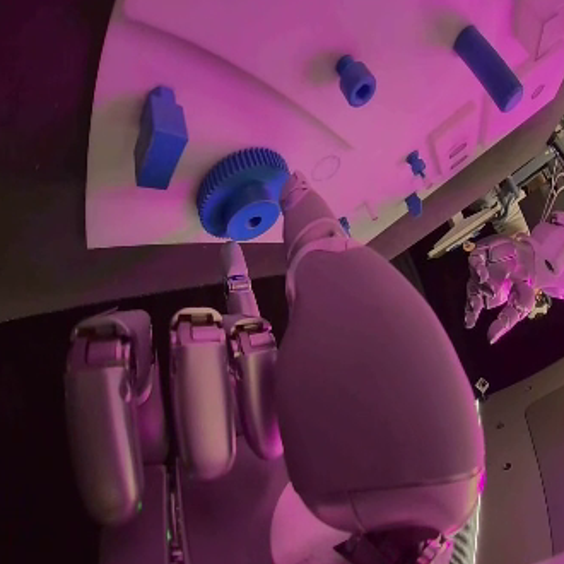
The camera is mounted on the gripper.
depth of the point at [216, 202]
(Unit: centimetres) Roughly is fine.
I'd estimate 12 cm.
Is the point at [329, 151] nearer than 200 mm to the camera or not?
Yes.
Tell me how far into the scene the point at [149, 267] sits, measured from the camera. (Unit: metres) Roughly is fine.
The point at [149, 267] sits about 0.17 m away.
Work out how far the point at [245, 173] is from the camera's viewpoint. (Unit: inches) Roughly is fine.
It's roughly 4 in from the lens.
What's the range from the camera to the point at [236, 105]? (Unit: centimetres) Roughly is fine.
I'd say 9 cm.
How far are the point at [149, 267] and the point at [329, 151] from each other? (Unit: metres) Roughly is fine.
Somewhere around 0.16 m.
